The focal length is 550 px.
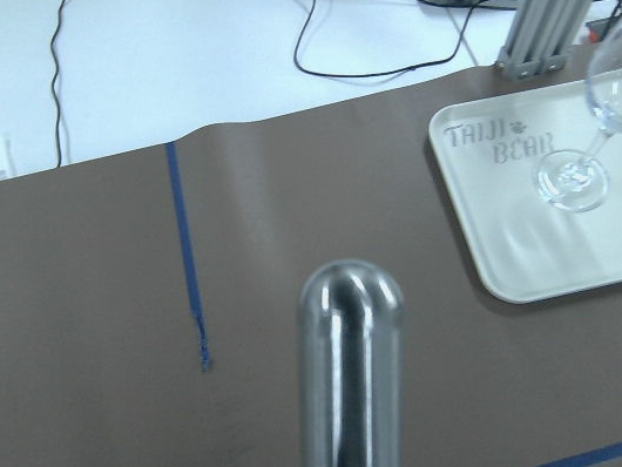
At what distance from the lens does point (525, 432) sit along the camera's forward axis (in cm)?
43.0

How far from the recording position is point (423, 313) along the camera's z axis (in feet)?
1.580

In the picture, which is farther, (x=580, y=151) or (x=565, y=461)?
(x=580, y=151)

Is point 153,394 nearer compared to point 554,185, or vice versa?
point 153,394

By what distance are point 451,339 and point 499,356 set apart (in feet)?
0.136

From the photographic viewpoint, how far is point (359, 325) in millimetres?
96

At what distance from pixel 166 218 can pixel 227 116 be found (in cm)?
24.4

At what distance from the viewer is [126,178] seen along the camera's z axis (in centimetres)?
56.9

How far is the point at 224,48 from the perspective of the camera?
2.623ft

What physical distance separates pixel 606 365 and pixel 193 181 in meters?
0.417

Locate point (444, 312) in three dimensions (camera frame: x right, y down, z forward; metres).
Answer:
(0.118, 0.070, 0.481)

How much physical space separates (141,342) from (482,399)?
297 mm

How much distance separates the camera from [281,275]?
507 mm

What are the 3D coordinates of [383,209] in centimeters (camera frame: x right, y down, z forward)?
(7.1, -2.3, 53.5)

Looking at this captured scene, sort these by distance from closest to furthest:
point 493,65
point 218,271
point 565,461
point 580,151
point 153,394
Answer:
point 565,461, point 153,394, point 218,271, point 580,151, point 493,65

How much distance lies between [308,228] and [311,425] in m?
0.429

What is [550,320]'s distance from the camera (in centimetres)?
47.2

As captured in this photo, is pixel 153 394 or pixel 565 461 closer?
pixel 565 461

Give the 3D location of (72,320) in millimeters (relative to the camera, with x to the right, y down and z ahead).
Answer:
(-218, 80, 496)

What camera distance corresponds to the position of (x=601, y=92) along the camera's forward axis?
1.335 ft

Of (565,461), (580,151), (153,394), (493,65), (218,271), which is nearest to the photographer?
(565,461)

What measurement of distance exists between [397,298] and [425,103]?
458 mm

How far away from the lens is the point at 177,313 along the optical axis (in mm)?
494
